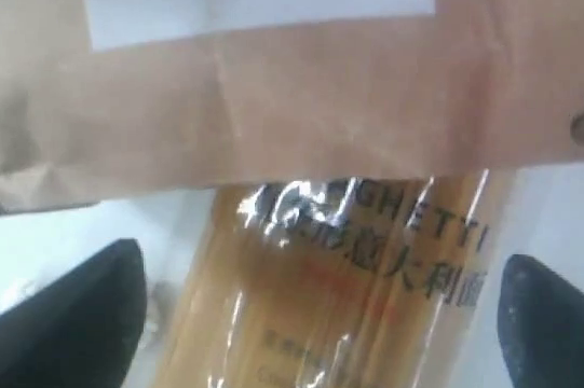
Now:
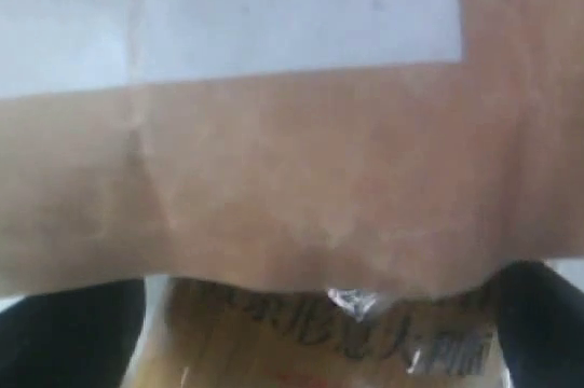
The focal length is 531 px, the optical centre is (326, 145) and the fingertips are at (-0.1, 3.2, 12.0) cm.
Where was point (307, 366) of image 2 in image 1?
[323, 262]
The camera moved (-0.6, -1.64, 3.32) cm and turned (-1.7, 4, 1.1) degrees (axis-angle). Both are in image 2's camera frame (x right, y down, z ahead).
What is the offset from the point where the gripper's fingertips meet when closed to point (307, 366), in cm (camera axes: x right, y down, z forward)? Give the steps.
Same point in image 1: (323, 262)
Lens distortion: small
Corrected for the turn = (323, 262) rotated by (1.7, -4, -1.1) degrees = (288, 246)
Shift in y = 246 - 366 = -120 px
Pixels from centre = 246 - 145 = 101 px
Depth = (focal length · move down - pixels from centre · move ahead) / shift = (531 · (-1.64) - 101 · 3.32) / (-120) = (-870.84 - 335.32) / (-120) = -1206.16 / (-120) = 10.1 cm
Right of the camera = (x - centre x) · depth / focal length = (307 - 326) · 10.1 / 531 = -0.4 cm
Down from the camera = (y - centre y) · depth / focal length = (366 - 145) · 10.1 / 531 = 4.2 cm
From the fingertips = (right, down, depth) - fingertips = (-0.4, 4.2, 10.1) - (-0.1, 3.2, 12.0) = (-0.3, 1.0, -1.9) cm
Would the fingertips close on that exact spot? yes
